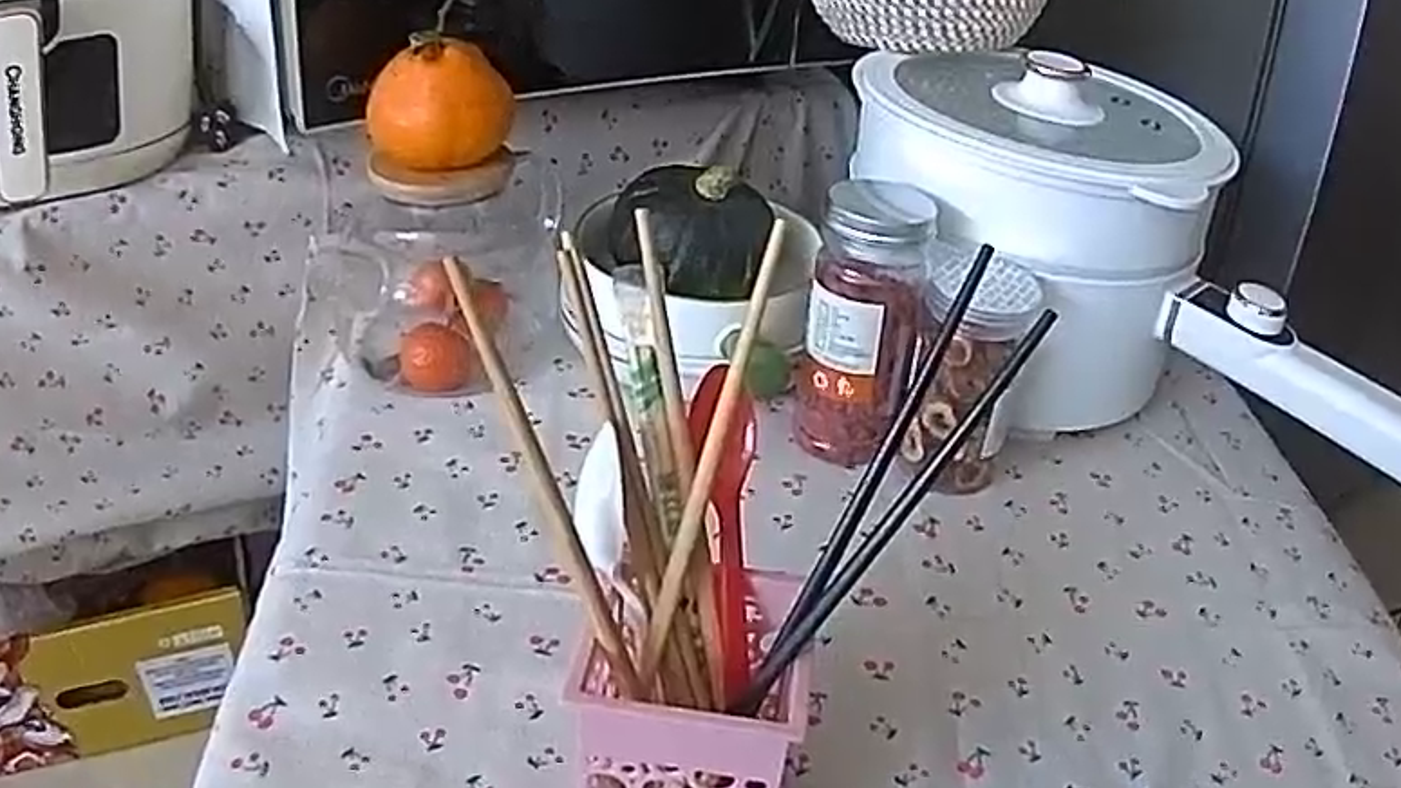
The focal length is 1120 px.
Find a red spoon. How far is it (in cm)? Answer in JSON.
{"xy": [705, 396], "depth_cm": 38.1}
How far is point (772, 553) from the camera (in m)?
0.55
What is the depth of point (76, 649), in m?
0.71
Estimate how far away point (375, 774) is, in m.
0.43
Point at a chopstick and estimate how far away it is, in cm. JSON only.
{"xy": [807, 617], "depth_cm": 35.2}
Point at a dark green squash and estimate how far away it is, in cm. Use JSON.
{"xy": [705, 217], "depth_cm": 61.2}
